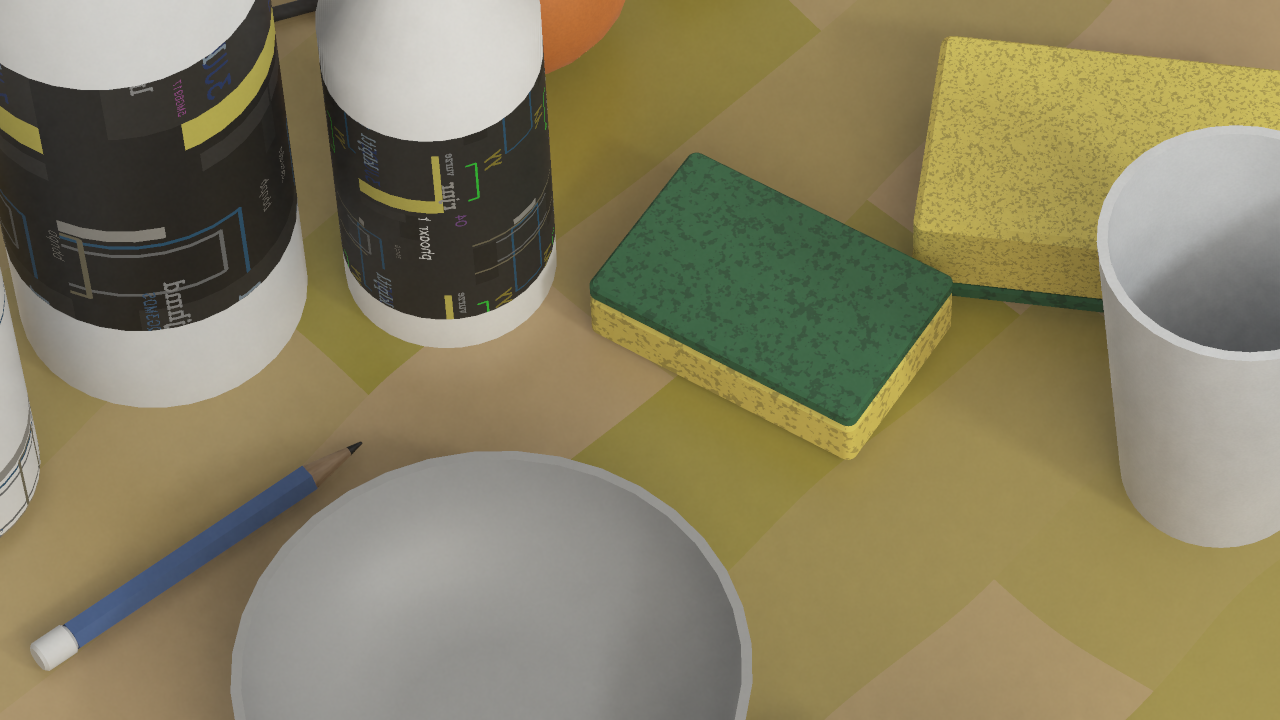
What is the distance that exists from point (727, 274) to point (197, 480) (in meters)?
0.169

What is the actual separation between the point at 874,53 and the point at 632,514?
0.206 metres

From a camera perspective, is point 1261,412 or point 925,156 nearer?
point 1261,412

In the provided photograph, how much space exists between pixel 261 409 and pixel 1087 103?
26.5 centimetres

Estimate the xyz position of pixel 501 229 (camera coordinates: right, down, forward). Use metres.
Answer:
(-0.041, -0.038, 1.527)

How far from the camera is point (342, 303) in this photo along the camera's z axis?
1578 millimetres

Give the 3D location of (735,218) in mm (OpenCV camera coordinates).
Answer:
(29, -42, 1562)

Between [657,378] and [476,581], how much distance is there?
0.093 metres

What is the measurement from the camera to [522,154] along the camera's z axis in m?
1.509

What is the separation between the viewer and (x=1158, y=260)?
4.905 ft

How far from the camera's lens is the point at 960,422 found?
1547mm

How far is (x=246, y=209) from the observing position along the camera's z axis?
1502mm

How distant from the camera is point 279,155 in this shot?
4.950ft

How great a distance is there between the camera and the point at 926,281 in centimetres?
154.7

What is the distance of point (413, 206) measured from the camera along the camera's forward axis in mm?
1510

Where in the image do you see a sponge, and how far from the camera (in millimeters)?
(771, 305), 1543 millimeters

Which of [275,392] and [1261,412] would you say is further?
[275,392]
